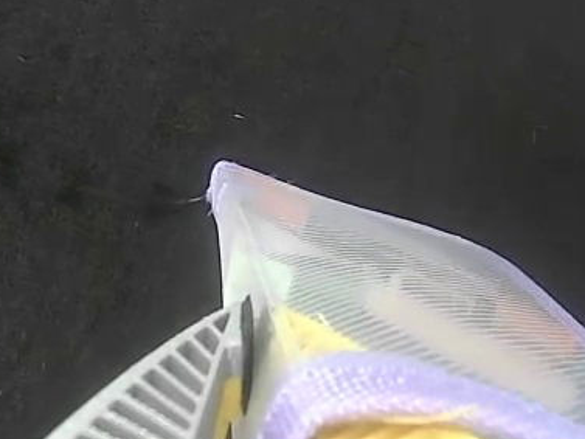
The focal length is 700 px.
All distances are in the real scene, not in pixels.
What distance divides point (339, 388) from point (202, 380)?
0.023 metres

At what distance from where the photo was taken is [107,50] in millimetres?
283

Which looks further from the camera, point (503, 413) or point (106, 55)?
point (106, 55)

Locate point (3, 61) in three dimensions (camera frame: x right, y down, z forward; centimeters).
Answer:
(-11.0, -6.1, 27.7)

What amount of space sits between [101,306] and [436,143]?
0.500 feet

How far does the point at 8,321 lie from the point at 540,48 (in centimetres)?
24.9

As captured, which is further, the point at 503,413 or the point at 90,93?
the point at 90,93

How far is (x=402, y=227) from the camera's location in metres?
0.289

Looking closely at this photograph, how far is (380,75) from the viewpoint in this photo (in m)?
0.300

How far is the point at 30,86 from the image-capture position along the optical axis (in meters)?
0.278

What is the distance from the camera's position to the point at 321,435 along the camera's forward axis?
9.9cm

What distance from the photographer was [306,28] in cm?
29.7

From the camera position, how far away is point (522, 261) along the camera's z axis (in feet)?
0.992

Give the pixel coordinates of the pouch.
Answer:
(429, 307)

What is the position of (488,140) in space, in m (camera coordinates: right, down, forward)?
(0.086, -0.035, 0.304)

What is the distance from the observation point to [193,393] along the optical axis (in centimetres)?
10.9

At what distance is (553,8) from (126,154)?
200mm
